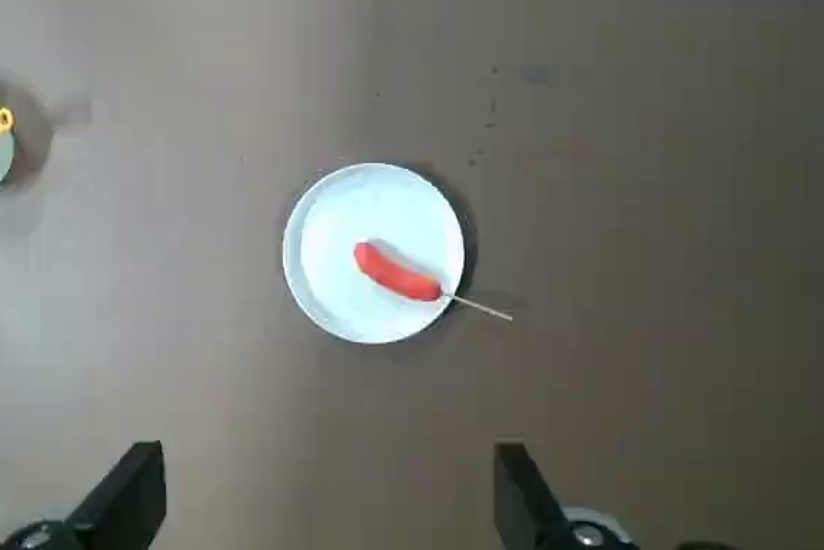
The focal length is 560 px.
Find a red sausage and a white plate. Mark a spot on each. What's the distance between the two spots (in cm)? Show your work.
Red sausage: at (417, 286), depth ≈ 55.7 cm
White plate: at (383, 202), depth ≈ 57.5 cm
Difference across the image ≈ 9.1 cm
Depth difference = 57.5 - 55.7 = 1.8 cm
Distance = √(difference across the image² + depth difference²) = √(9.1² + 1.8²) = 9.3 cm
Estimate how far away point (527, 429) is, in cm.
60.2
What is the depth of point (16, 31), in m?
0.569
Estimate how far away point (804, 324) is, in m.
0.582
